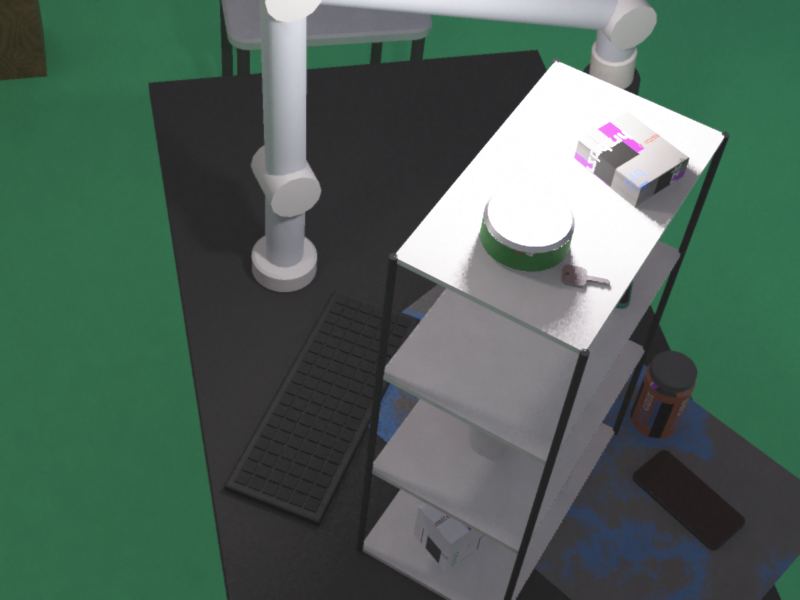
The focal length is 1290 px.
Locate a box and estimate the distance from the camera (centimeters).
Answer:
(631,158), 125.3 centimeters

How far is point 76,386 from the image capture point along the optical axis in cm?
266.1

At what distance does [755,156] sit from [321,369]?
1881 mm

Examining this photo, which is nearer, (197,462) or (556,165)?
(556,165)

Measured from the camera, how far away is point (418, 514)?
1.573 m

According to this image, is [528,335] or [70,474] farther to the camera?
[70,474]

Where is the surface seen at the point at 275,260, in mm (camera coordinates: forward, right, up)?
(1835, -177, 56)

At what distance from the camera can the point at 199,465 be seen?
2.564 m

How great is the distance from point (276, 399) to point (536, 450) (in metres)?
0.534

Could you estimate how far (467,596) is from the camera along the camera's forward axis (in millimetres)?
1566

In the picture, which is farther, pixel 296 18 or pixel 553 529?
pixel 553 529

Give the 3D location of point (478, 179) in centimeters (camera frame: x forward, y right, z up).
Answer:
(125.6, 7.6, 11.7)

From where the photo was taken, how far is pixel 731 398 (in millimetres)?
2777

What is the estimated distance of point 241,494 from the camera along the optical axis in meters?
1.630

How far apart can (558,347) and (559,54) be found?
2240 mm

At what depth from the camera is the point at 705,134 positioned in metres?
1.324

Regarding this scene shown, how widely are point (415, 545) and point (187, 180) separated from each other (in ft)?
2.324

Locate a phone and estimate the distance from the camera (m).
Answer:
(689, 499), 1.678 m

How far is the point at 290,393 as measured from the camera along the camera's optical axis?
1.724 m
